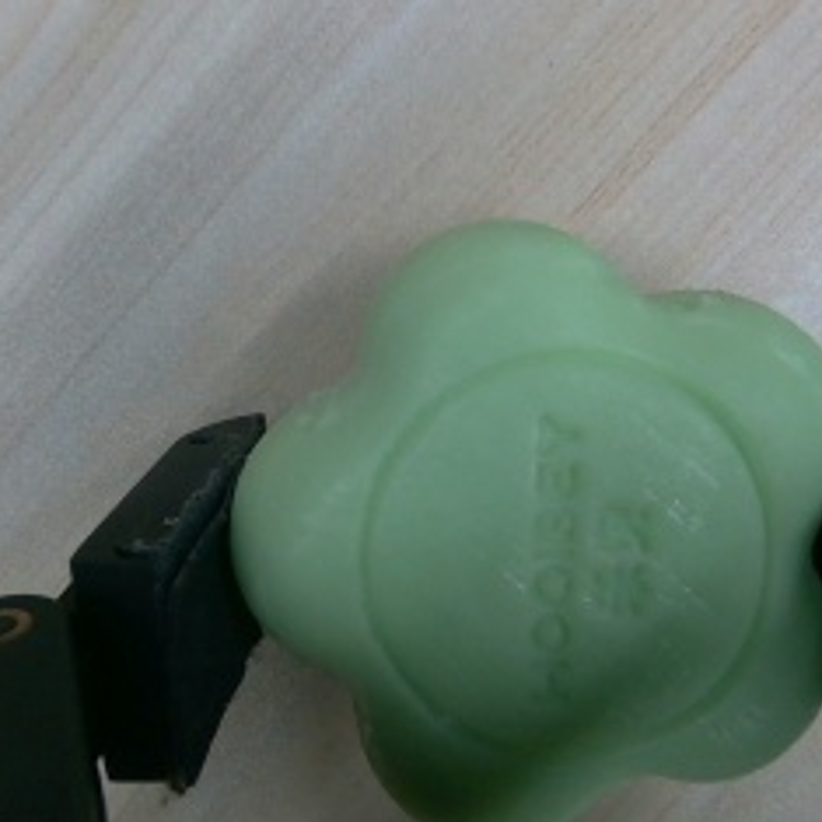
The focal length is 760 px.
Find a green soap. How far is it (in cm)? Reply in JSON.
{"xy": [526, 515], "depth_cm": 6.8}
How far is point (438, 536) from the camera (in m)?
0.068
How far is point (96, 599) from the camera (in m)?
0.066
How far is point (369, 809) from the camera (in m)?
0.109
